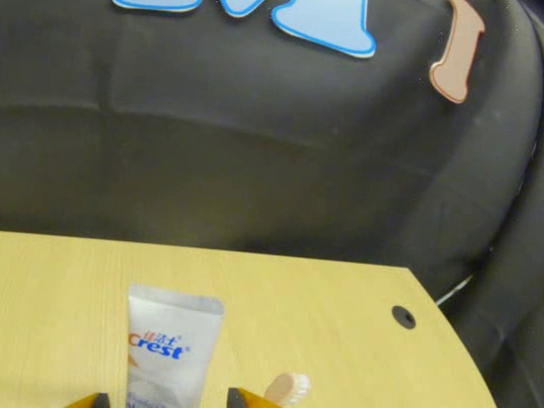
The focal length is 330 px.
Find the real distance, not the image one, between pixel (93,350) and pixel (52,179). In mm, please.
=> 312 millimeters
How much extra distance from the camera does pixel (339,128) have compared with pixel (93,350)? In mm, please.
=> 301 millimeters
which is deeper pixel (348,284) or pixel (52,179)
=> pixel (348,284)
How far from pixel (348,284) is pixel (120,236)? In mm, please.
=> 389 millimeters
What distance is pixel (309,75) from the camera at? In mm, please.
=> 476 millimeters
What distance is there between pixel (309,75) and pixel (193,96)? In mm, please.
=> 185 millimeters
